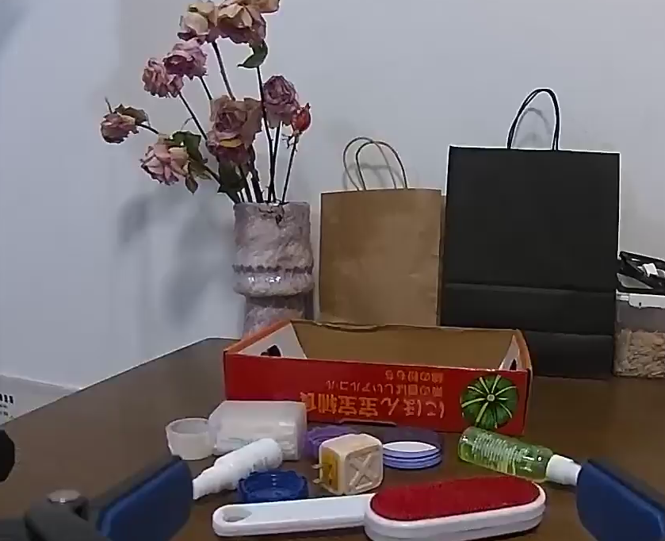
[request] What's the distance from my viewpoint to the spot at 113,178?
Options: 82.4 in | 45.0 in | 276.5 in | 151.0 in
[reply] 45.0 in
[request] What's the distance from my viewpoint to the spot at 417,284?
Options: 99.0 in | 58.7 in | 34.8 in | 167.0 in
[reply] 34.8 in
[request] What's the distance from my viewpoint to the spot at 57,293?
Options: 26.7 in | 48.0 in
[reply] 48.0 in
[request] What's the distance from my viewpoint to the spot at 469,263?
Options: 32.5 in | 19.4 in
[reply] 32.5 in
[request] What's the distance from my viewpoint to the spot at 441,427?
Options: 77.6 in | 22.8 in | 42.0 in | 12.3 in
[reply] 22.8 in
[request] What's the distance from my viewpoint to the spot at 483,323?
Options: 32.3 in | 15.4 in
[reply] 32.3 in
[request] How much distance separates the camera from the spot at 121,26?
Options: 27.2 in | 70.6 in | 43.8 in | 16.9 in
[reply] 43.8 in
